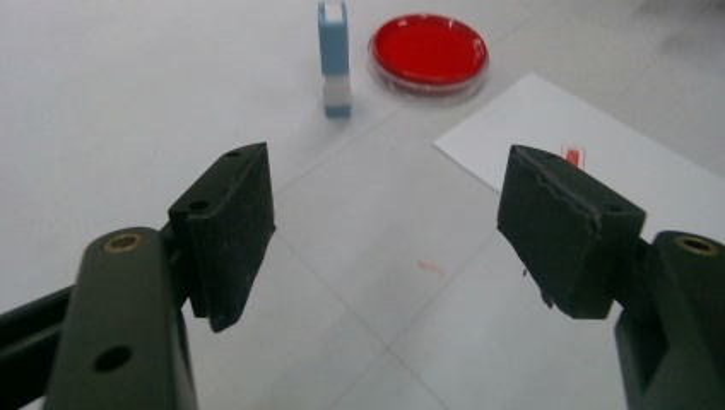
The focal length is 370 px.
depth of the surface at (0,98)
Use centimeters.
I'd estimate 22.4 centimeters.

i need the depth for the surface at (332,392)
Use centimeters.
Maybe 14.1 centimeters.

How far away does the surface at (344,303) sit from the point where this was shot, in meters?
0.161 meters, roughly.

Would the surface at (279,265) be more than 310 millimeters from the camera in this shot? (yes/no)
no

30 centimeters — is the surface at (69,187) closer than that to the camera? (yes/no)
yes

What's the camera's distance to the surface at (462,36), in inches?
Approximately 10.0 inches.

